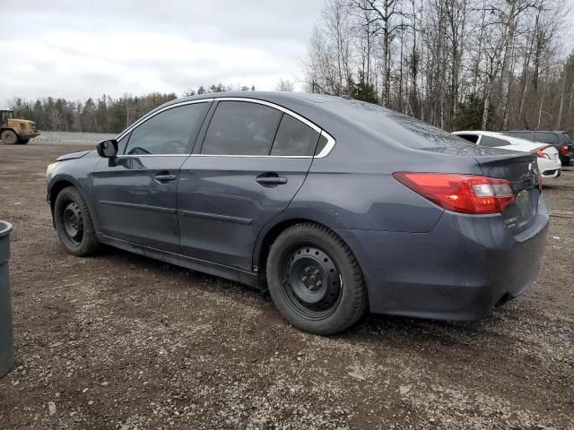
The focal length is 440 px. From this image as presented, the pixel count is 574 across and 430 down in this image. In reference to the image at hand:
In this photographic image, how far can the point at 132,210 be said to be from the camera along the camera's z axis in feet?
12.8

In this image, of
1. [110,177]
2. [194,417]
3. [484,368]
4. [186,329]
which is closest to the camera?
[194,417]

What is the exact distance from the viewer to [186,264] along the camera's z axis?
3.60 m

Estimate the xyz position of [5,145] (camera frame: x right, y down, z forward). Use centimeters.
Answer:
(-2046, -506, 3206)

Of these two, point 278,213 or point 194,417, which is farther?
point 278,213

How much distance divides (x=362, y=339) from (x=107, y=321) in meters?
1.77

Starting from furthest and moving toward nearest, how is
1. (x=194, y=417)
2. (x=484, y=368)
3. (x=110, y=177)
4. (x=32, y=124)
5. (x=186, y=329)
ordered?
(x=32, y=124) → (x=110, y=177) → (x=186, y=329) → (x=484, y=368) → (x=194, y=417)

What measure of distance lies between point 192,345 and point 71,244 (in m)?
2.61

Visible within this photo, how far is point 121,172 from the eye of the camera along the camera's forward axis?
3996 mm

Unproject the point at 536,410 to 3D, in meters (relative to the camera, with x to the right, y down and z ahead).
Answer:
(1.22, 0.96, 2.15)

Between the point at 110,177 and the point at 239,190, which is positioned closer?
the point at 239,190

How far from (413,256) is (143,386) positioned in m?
1.62

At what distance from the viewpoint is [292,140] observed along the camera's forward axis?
118 inches

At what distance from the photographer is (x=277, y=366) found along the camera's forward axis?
8.32 ft

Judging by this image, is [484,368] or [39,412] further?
[484,368]

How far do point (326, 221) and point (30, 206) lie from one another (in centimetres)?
704

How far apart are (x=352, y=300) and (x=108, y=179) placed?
2.67 metres

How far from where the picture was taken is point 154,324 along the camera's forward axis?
3.06 meters

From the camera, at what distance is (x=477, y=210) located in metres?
2.34

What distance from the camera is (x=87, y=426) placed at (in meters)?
2.02

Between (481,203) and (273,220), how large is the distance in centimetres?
127

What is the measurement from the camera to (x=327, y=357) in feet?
8.61

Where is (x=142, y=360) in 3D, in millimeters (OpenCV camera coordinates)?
(-850, 856, 2586)
